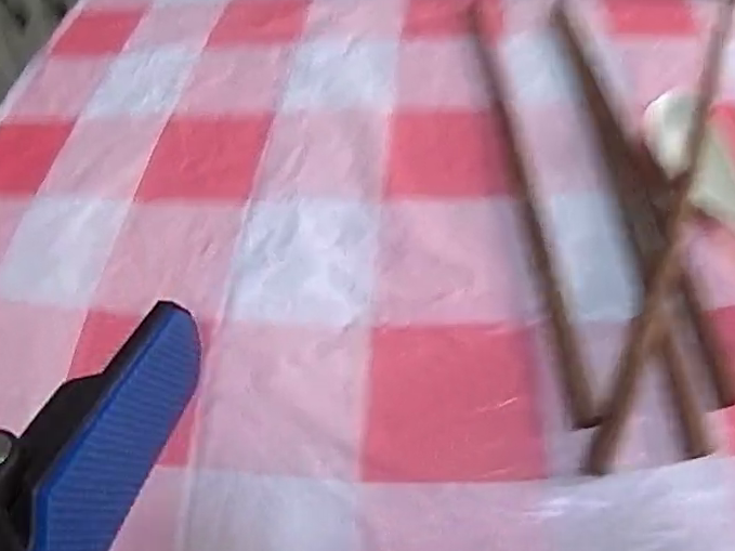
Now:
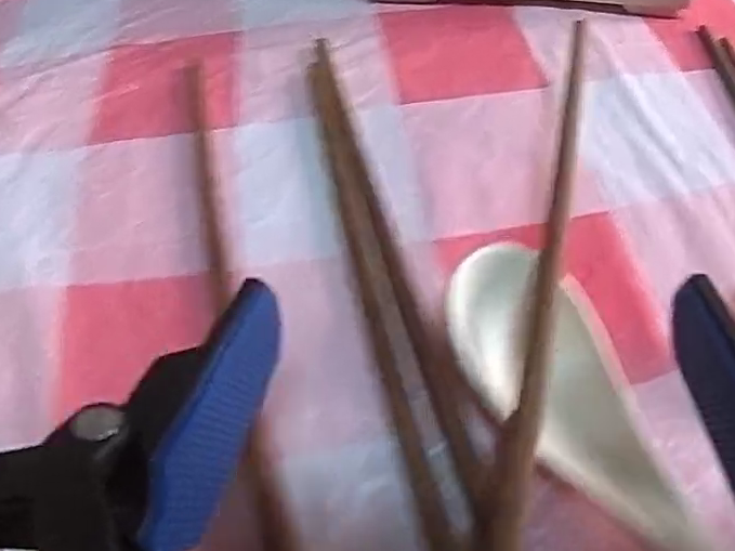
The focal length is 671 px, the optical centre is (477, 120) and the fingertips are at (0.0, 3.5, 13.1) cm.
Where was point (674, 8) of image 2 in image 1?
out of view
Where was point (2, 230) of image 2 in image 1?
[340, 78]
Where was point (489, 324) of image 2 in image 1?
[670, 131]
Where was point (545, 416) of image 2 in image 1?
[700, 184]
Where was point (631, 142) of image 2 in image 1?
out of view
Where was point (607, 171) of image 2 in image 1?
out of view
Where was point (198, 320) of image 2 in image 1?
[486, 132]
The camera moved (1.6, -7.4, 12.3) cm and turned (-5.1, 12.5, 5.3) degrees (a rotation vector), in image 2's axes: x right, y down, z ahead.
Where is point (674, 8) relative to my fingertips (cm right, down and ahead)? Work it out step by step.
Match in image 1: out of view, so can't triangulate
Depth by eye: about 28.1 cm
Right of the camera: about 8.6 cm
Down from the camera: about -4.9 cm
Offset = (right, down, depth) - fingertips = (8.6, -4.9, 28.1) - (0.0, 3.5, 13.1) = (8.6, -8.4, 15.0) cm
Between the fingers? no
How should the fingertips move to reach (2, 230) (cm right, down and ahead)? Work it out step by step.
Match in image 1: (340, 78)
Lens distortion: too large to triangulate
Depth by eye: about 17.7 cm
Right of the camera: about -15.5 cm
Down from the camera: about 3.6 cm
Offset = (right, down, depth) - fingertips = (-15.5, 3.6, 17.7) - (0.0, 3.5, 13.1) = (-15.5, 0.1, 4.6) cm
Between the fingers? no
